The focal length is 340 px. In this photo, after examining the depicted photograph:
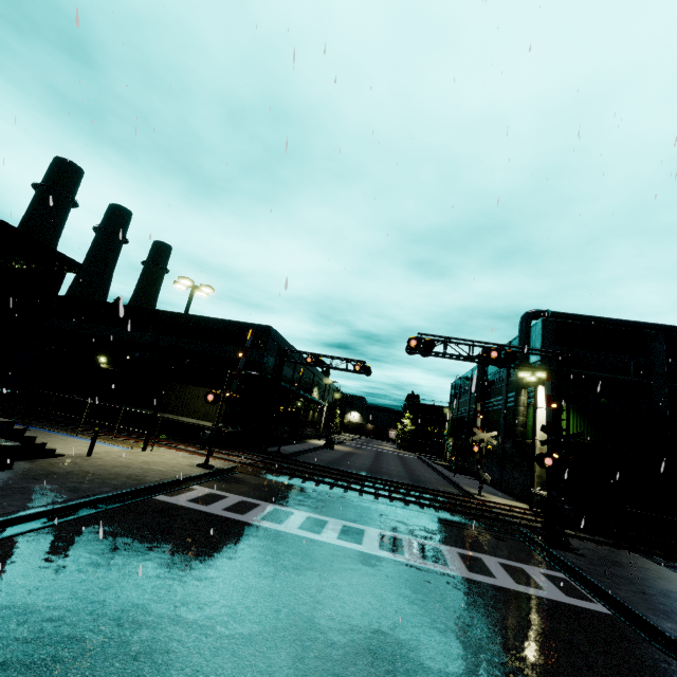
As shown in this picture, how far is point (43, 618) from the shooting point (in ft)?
17.1

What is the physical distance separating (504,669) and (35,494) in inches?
472

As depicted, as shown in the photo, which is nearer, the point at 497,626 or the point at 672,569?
the point at 497,626

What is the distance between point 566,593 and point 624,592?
6.61ft

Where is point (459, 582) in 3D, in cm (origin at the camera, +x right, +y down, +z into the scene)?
(344, 693, 962)

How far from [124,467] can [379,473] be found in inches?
858

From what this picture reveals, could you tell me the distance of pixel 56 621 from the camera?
5203 millimetres

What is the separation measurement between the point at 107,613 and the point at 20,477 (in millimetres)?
7867

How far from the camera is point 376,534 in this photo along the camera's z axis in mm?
12531

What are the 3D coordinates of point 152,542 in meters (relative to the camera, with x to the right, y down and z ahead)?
(-4.66, 5.11, 8.49)

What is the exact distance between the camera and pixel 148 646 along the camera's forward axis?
505 centimetres

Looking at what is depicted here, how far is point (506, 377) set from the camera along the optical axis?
3531 centimetres

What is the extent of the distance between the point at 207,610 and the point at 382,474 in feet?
85.3

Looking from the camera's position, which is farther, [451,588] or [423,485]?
[423,485]

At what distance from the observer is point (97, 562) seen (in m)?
7.09

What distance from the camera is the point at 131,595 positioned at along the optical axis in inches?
244

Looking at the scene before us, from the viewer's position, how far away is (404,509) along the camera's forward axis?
58.2 feet

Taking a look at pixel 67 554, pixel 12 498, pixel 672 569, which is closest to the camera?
pixel 67 554

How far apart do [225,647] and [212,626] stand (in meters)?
0.58

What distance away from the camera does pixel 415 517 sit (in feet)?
53.6

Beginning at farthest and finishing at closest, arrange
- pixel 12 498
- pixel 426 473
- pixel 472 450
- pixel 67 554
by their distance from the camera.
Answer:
1. pixel 426 473
2. pixel 472 450
3. pixel 12 498
4. pixel 67 554

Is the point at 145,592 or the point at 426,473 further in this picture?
the point at 426,473

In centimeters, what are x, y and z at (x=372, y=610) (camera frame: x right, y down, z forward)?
(73, 582, 723)
